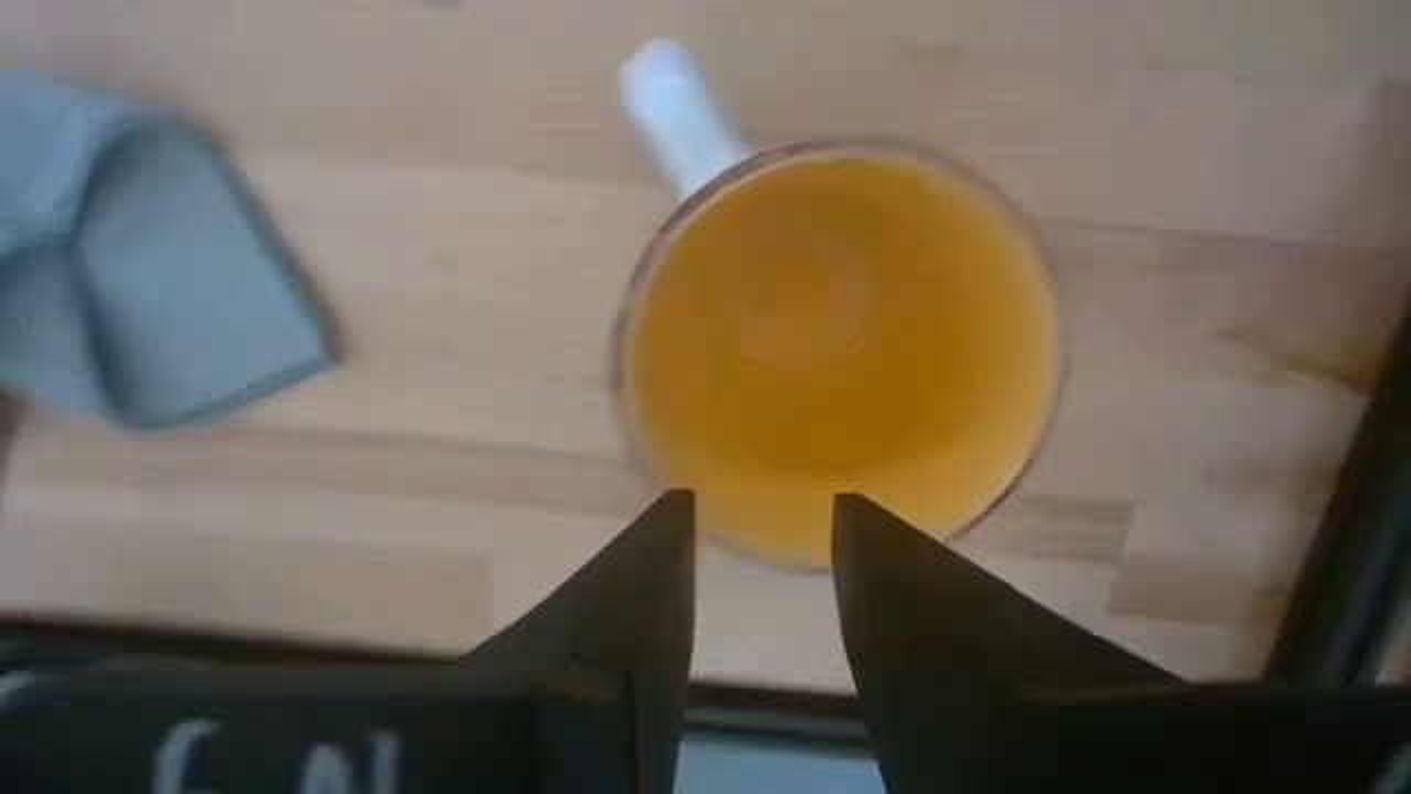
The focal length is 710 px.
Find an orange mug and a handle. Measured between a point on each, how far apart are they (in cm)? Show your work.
Orange mug: at (841, 349), depth ≈ 23.3 cm
Handle: at (688, 133), depth ≈ 14.2 cm
Difference across the image ≈ 6.1 cm
Depth difference = 23.3 − 14.2 = 9.1 cm
Total distance = √(difference across the image² + depth difference²) = √(6.1² + 9.1²) = 11.0 cm
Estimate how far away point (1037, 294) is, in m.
0.13
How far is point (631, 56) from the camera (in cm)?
21.6
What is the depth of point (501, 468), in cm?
26.2
